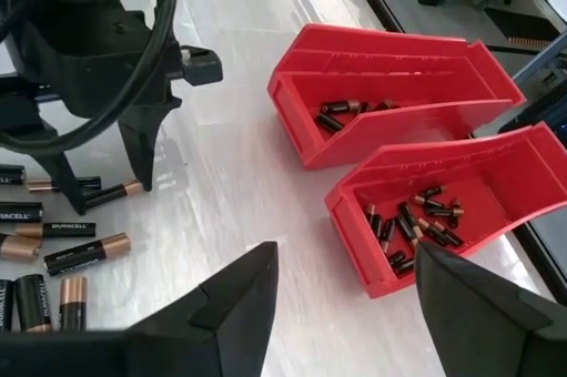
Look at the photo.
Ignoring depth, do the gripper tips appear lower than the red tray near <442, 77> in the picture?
Yes.

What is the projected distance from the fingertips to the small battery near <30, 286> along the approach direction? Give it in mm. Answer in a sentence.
The axial distance from the jaws to the small battery near <30, 286> is 83 mm.

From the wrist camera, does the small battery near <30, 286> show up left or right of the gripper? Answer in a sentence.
To grasp the small battery near <30, 286>, the jaws have to slide left.

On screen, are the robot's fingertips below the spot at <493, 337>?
No.

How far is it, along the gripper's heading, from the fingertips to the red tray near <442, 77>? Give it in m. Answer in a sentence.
To be level with the red tray near <442, 77>, the gripper must still advance 0.417 m.

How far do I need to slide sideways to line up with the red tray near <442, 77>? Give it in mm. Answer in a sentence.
The left/right gap between the gripper fingers and the red tray near <442, 77> measures 161 mm right.

